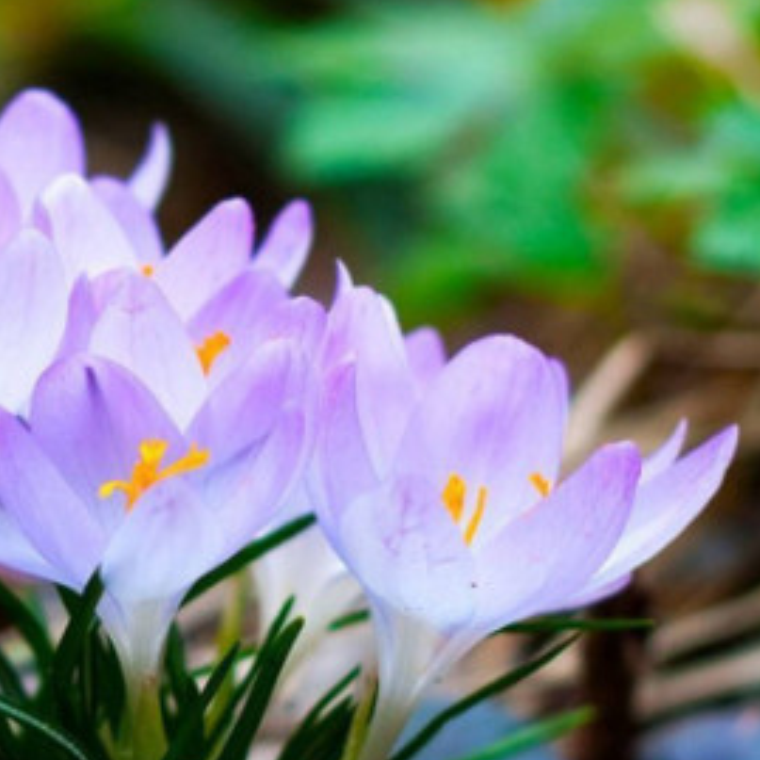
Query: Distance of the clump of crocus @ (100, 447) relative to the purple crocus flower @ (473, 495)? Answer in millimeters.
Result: 43 millimeters
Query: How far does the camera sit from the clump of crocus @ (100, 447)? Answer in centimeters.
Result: 26.2 centimeters
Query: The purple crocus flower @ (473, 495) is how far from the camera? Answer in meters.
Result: 0.279 meters
